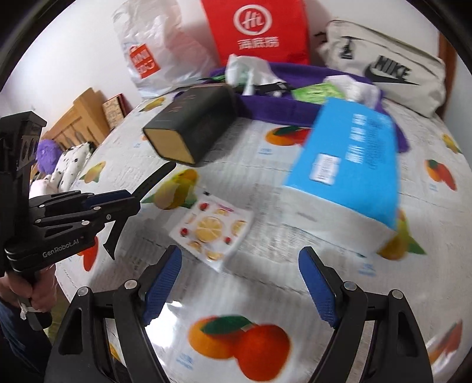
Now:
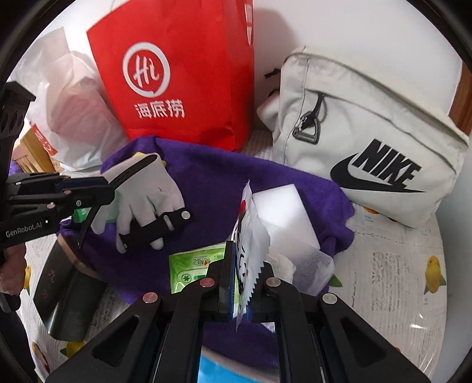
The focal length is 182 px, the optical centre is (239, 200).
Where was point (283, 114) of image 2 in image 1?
[331, 49]
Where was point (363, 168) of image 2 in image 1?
[379, 69]
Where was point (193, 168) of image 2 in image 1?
[283, 75]
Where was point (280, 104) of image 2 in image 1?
[329, 45]
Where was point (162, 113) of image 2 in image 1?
[260, 45]
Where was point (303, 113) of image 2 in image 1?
[342, 46]
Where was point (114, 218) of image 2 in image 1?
[244, 81]
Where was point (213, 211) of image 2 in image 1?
hidden
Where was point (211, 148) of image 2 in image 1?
[295, 64]
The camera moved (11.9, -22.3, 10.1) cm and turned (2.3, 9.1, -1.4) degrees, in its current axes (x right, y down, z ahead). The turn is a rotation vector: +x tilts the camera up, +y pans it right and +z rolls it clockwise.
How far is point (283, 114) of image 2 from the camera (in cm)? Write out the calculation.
Match in image 1: (331, 49)
Lens distortion: too large to triangulate
Depth ~ 21.3 cm
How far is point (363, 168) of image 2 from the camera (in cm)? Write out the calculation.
Match in image 1: (379, 69)
Lens distortion: too large to triangulate
Depth ~ 17.3 cm
